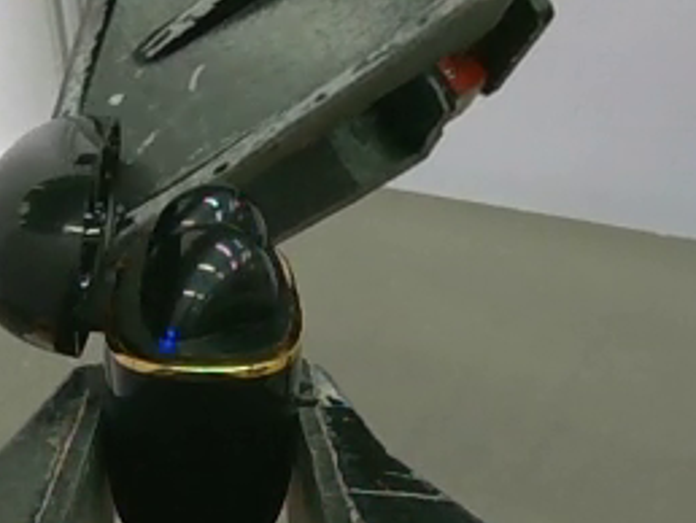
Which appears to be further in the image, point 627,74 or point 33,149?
point 627,74

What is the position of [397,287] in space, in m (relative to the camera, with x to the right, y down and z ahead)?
(0.031, 0.017, 0.705)

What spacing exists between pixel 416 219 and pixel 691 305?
0.663 feet

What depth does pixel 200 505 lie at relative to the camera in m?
0.120

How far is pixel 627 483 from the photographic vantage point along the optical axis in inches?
21.11

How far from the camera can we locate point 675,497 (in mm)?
527

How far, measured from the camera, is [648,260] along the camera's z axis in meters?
0.736

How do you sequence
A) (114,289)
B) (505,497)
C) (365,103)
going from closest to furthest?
(114,289) → (365,103) → (505,497)

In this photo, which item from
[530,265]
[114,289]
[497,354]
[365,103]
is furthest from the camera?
[530,265]

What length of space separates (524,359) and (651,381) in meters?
0.069

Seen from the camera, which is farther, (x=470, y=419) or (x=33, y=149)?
(x=470, y=419)

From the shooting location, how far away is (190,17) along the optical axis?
155mm

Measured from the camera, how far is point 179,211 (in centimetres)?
11.9

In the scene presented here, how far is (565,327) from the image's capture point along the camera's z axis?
0.660 meters

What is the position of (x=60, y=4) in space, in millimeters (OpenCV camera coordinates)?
(-269, -242, 960)

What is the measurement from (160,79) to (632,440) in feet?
1.503

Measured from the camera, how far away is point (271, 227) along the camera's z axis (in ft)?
0.823

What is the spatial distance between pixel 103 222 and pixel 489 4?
6.4cm

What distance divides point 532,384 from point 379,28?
473mm

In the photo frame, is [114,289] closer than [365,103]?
Yes

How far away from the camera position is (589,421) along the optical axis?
22.75 inches

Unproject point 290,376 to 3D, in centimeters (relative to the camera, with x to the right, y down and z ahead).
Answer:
(-0.7, 1.3, 11.9)
